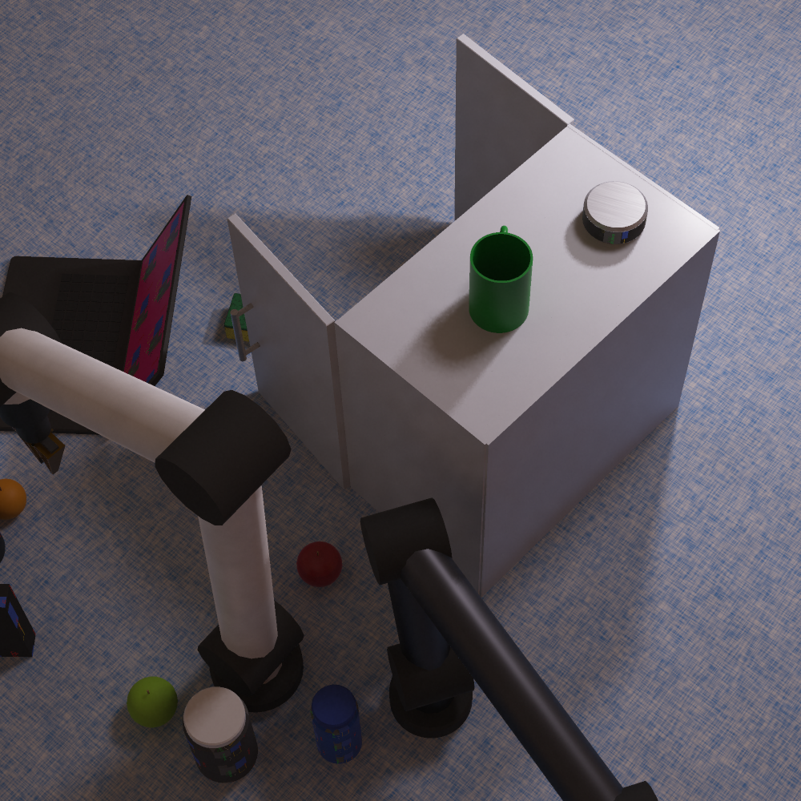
**Compare the depth of the spot at pixel [95, 110] and the jar near [220, 734]. Which is farther?**
the spot at pixel [95, 110]

**Compare the depth of the spot at pixel [397, 501] and the mug near [496, 296]. Which is farther?**
the spot at pixel [397, 501]

**Compare the depth of the can near [614, 212] and the spot at pixel [236, 300]. Which is farther?**
the spot at pixel [236, 300]

**Compare the depth of the spot at pixel [607, 146] and the spot at pixel [662, 385]. Which is farther?**
the spot at pixel [607, 146]

